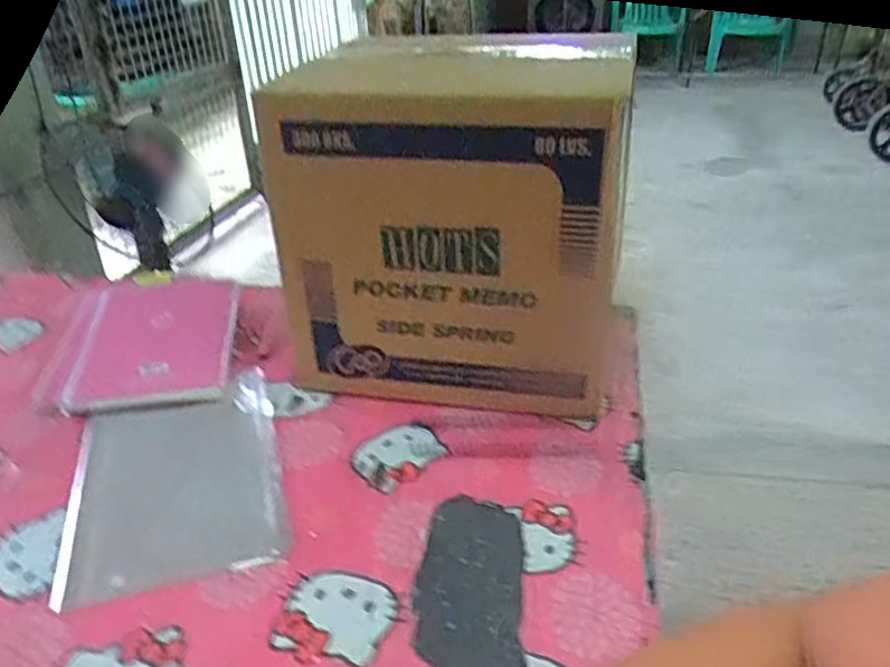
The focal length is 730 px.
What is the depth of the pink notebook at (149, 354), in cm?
80.1
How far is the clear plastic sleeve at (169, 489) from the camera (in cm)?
62.9
